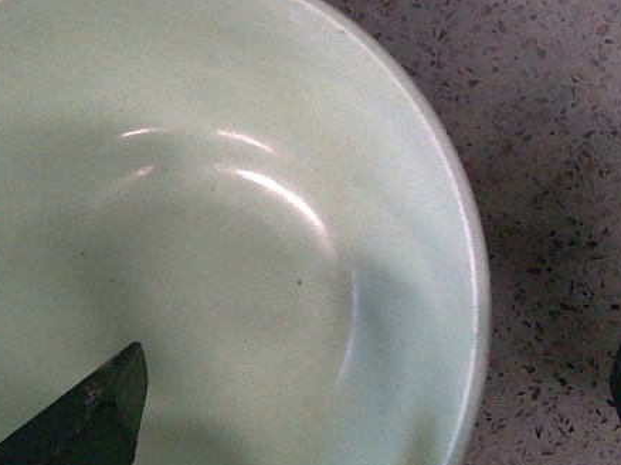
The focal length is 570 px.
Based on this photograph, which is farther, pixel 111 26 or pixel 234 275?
pixel 234 275

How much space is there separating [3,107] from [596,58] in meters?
0.145

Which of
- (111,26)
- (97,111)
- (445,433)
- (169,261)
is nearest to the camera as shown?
(445,433)

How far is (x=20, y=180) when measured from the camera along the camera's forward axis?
0.134 metres

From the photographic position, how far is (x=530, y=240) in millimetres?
145

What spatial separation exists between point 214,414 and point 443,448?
0.076 metres

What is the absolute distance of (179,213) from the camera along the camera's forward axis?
156 millimetres

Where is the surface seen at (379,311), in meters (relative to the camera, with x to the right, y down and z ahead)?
(0.017, 0.019, 0.136)

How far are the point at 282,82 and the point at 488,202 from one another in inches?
2.49

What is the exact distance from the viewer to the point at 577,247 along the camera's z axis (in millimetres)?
143

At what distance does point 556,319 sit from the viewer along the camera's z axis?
14.2 centimetres

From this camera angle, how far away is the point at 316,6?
0.094 m

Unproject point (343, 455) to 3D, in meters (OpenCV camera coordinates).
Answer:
(0.008, 0.050, 0.127)

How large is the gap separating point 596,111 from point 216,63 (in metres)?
0.098

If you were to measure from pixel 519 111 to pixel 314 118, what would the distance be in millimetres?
59

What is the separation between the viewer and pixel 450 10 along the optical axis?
0.507ft

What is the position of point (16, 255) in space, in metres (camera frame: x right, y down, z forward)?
(-0.073, 0.006, 0.141)

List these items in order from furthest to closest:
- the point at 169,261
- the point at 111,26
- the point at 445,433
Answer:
the point at 169,261 > the point at 111,26 > the point at 445,433

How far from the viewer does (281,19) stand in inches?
3.94

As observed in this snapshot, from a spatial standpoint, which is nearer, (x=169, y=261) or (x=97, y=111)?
(x=97, y=111)

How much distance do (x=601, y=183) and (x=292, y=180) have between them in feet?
0.263

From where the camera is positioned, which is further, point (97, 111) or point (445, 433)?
point (97, 111)

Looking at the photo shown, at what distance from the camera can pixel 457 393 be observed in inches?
3.47
